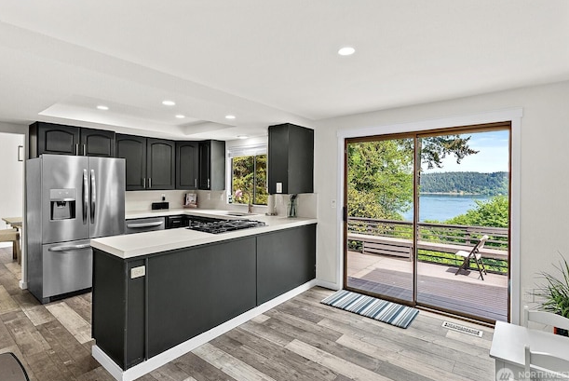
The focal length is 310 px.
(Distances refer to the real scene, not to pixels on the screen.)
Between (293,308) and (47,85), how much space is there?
3236 mm

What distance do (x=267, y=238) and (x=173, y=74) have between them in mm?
1977

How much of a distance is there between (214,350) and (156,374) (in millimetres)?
503

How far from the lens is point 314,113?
3.99 meters

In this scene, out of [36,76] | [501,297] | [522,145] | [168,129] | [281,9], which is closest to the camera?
[281,9]

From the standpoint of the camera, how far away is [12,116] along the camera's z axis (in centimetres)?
356

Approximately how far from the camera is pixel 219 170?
5655mm

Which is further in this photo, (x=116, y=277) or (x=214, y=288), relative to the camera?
(x=214, y=288)

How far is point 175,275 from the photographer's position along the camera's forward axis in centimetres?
262

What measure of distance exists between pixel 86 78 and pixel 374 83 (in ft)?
7.81

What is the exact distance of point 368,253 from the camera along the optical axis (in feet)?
14.5

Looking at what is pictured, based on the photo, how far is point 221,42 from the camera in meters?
2.02

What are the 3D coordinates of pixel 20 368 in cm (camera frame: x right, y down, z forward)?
(-100, 68, 117)

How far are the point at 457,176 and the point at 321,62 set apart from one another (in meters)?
2.16

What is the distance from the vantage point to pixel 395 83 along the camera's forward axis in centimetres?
281

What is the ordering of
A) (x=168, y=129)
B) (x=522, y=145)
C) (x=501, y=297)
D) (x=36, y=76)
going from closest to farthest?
1. (x=36, y=76)
2. (x=522, y=145)
3. (x=501, y=297)
4. (x=168, y=129)

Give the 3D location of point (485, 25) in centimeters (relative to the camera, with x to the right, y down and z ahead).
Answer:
(118, -97, 181)

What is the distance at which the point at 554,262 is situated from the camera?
2796 millimetres

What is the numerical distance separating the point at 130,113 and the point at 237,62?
2580mm

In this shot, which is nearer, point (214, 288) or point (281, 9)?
point (281, 9)

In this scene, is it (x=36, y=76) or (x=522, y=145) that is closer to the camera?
(x=36, y=76)

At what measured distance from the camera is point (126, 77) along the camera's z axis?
7.71 ft

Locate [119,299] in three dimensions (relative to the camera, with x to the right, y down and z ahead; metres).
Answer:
(-1.25, 0.82, 2.32)
